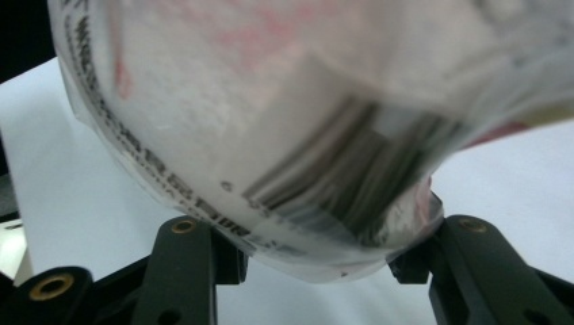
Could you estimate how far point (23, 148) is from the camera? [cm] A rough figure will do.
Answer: Roughly 25 cm from the viewpoint.
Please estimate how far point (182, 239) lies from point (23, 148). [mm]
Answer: That's roughly 272 mm.
